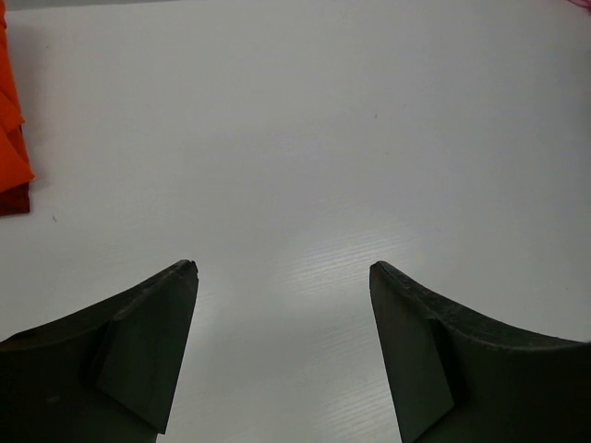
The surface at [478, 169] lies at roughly 450 millimeters from the camera.
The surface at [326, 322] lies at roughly 365 millimeters from the camera.
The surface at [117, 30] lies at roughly 403 millimeters from the camera.
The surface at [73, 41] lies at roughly 389 millimeters from the camera.
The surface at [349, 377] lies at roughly 355 millimeters from the camera.
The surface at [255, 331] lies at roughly 350 millimeters from the camera.
